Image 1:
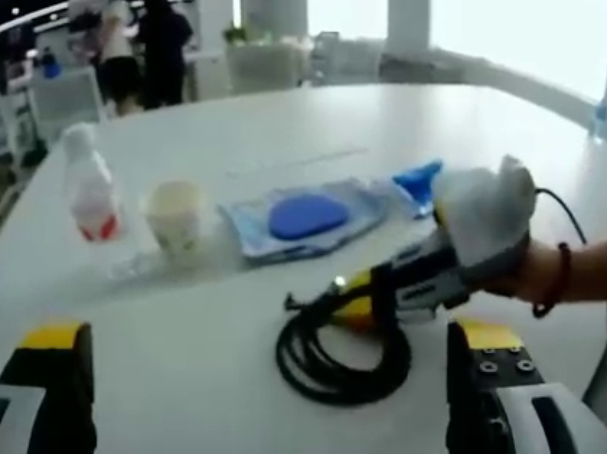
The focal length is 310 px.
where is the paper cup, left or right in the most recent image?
left
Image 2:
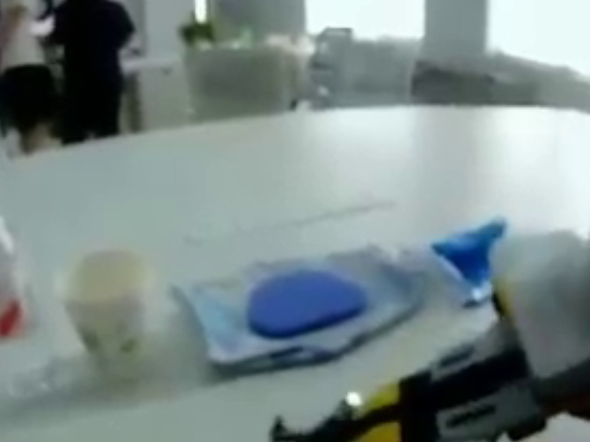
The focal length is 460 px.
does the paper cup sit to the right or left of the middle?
left
